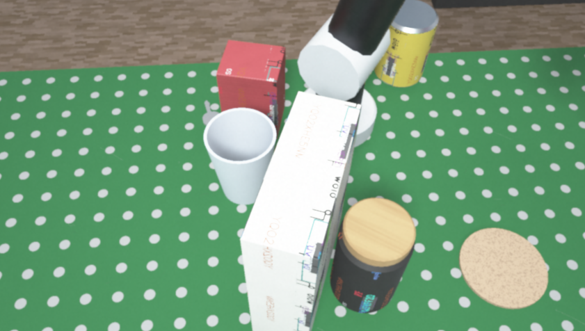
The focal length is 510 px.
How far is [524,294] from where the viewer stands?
57.7 cm

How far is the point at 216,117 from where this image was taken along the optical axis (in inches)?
23.36

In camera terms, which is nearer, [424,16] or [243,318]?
[243,318]

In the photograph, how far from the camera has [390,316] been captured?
56.4 cm

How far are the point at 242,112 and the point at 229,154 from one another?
66 mm

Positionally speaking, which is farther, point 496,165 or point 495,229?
point 496,165

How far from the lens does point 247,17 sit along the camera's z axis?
206.1 cm

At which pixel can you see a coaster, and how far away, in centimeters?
(503, 268), 59.5 centimeters

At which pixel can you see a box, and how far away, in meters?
(298, 214), 0.391 meters

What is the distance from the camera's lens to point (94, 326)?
55.1 centimetres

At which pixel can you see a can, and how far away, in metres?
[408, 44], 0.703 metres

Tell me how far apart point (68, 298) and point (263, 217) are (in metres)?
0.311

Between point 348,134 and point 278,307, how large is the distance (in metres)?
0.171

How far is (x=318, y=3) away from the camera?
2121mm

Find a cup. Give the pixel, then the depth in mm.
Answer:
(241, 144), 642 mm

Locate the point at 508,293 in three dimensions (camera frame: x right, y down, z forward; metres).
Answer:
(0.245, 0.145, 0.578)

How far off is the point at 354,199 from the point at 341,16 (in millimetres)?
230

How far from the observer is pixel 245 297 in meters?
0.573

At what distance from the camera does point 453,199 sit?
0.656 metres

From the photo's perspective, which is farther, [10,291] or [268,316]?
[10,291]

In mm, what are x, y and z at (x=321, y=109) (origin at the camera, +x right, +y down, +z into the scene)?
(26, -50, 456)
